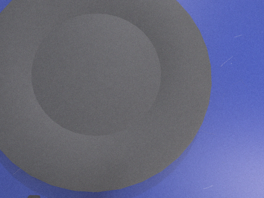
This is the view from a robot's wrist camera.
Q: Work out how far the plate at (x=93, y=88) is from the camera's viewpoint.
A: 24.8cm
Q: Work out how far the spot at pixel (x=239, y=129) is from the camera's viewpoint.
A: 25.9cm
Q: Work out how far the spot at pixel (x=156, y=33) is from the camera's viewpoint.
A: 26.9cm
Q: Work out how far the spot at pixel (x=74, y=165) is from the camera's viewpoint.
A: 22.0cm
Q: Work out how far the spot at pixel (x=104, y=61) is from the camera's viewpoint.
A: 25.7cm
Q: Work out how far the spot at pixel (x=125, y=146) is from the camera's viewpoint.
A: 23.2cm
